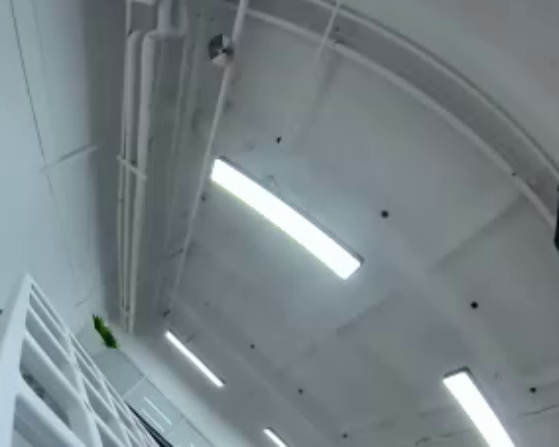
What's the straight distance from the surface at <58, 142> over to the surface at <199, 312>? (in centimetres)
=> about 379.2 cm
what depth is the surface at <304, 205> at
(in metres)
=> about 3.201 m
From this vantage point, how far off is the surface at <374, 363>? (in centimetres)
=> about 358.9 cm
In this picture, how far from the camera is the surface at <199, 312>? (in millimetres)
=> about 5136 mm
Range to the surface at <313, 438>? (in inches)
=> about 190.3 in
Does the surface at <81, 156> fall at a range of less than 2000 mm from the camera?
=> no
